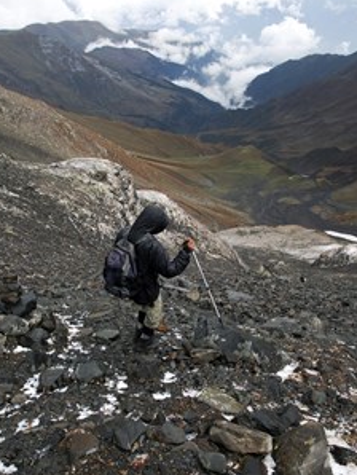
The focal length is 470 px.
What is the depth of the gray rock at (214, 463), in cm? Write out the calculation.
Opposite edges: (199, 462), (227, 462)
True size ≈ 34.1 cm
Size in pixels = 227 − 199 = 28 px
Depth = focal length × true size ÷ size in pixels = 470 × 34.1 ÷ 28 = 572.4 cm
